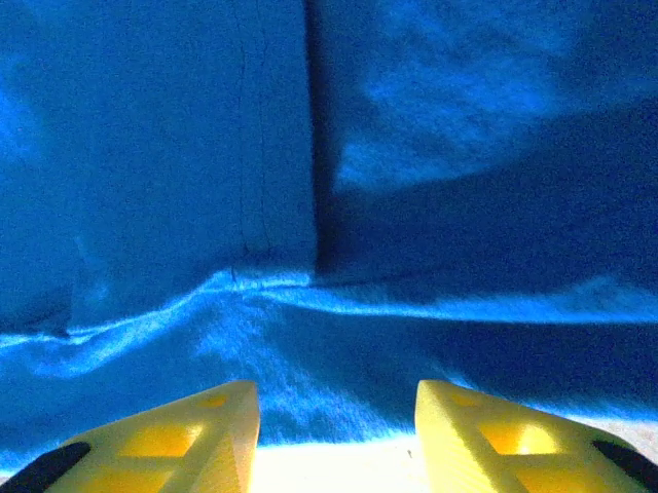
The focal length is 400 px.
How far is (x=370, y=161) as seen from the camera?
9.6cm

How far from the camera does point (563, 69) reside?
74 millimetres

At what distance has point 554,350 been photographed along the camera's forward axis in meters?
0.09

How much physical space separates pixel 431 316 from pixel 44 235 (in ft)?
0.52

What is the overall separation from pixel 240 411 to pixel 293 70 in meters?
0.08

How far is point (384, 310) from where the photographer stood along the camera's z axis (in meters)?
0.10

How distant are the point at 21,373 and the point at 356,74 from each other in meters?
0.24

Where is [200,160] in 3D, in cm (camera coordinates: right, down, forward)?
(-3.7, -2.6, 11.5)

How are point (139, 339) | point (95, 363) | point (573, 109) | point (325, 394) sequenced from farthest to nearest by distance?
point (95, 363) > point (139, 339) > point (325, 394) > point (573, 109)

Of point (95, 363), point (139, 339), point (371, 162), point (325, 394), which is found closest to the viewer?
point (371, 162)

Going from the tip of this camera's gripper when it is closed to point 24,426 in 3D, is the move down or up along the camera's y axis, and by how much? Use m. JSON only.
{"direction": "down", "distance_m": 0.073}

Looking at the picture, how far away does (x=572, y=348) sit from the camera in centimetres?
9.2

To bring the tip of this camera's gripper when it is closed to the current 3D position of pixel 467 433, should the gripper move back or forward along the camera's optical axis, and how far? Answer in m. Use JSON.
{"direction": "back", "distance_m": 0.027}

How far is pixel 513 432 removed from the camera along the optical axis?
0.07 m

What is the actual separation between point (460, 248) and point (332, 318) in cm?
4.4

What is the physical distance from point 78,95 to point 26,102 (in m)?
0.03

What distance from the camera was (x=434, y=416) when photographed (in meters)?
0.08

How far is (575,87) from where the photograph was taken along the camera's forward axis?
74 millimetres

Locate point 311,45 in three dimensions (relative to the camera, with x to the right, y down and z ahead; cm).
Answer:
(-0.4, -4.7, 9.2)

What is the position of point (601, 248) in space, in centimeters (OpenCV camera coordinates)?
(5.4, -0.1, 8.0)

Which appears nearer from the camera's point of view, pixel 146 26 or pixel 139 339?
pixel 146 26

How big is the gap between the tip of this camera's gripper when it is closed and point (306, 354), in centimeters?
3.3

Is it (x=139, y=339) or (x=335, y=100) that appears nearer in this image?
(x=335, y=100)

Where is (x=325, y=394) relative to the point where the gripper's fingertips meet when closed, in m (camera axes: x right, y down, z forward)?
(-0.003, 0.010, 0.032)

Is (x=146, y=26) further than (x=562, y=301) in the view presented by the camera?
Yes

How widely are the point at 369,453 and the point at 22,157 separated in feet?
0.55

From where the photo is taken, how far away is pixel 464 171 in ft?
0.29
